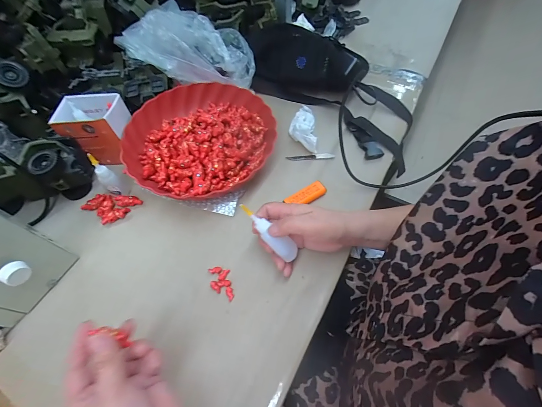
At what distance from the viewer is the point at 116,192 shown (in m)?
0.426

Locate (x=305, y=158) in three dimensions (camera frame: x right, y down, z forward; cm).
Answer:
(6.0, -7.7, 45.8)

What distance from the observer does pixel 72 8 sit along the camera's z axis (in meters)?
0.511

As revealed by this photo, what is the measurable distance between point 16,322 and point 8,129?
0.343 metres

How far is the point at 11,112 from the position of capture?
440 mm

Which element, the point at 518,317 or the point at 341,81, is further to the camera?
the point at 341,81

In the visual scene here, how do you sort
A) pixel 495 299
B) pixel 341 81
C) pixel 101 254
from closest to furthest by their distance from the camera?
pixel 495 299, pixel 101 254, pixel 341 81

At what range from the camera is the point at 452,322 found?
190mm

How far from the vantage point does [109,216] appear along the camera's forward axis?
410mm

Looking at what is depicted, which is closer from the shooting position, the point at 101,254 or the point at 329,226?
the point at 329,226

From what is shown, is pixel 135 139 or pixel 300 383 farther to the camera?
pixel 135 139

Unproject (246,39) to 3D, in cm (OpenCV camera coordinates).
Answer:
(-4.8, -31.5, 50.9)

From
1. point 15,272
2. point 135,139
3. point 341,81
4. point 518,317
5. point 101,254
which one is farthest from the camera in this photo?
point 341,81

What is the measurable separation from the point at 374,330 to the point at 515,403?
0.429ft

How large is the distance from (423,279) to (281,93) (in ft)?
1.471

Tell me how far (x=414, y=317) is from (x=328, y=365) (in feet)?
0.803

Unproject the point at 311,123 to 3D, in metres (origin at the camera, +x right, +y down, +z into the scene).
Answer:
(0.073, -0.145, 0.481)

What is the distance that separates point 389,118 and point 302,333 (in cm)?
41.3

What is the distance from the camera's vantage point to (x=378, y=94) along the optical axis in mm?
505

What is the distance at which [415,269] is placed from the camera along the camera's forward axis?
25.9 cm

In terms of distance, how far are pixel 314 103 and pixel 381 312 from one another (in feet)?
1.355

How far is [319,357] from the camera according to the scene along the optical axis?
41.5cm

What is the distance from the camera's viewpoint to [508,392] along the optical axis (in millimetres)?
132
